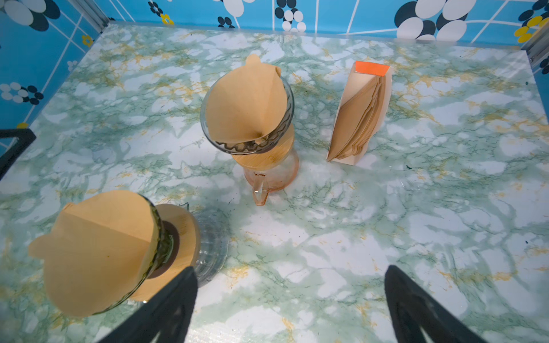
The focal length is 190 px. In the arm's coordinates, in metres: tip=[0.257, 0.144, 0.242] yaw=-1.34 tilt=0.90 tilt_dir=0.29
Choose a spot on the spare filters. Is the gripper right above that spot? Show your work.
Spare filters: pixel (361, 119)
Where the gripper would land: (299, 265)
Offset right in the image: about 0.102 m
Offset up in the image: about 0.193 m
Image right, in the arm's axes = (cos(yaw), sin(yaw)) = (cos(-1.34), sin(-1.34)) = (0.229, -0.973)
Image up, in the arm's axes = (-sin(yaw), cos(yaw)) = (0.973, 0.229)
Move = offset right * image right + offset up * image up = 0.102 * (0.229, -0.973) + 0.193 * (0.973, 0.229) = (0.211, -0.055) m
Goal = tip + move = (0.257, 0.144) + (0.211, -0.055) = (0.468, 0.089) m
Distance to move = sqrt(0.211^2 + (-0.055)^2) = 0.218 m
Lined up (within 0.02 m)? 0.218 >= 0.02, so no
